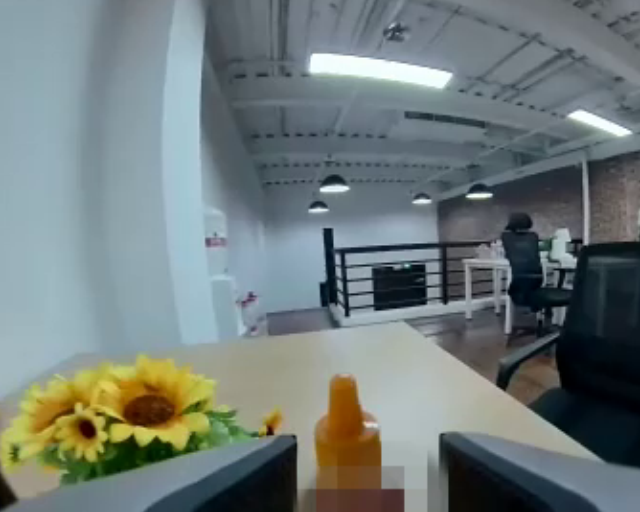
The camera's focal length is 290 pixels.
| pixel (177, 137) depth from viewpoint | 117.8 cm |
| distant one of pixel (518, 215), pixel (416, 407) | pixel (518, 215) |
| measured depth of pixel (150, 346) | 101.1 cm |
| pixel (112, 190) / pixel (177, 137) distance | 36.1 cm |
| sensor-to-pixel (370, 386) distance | 46.7 cm |
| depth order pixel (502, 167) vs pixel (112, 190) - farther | pixel (502, 167) |
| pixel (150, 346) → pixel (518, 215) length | 294.8 cm |
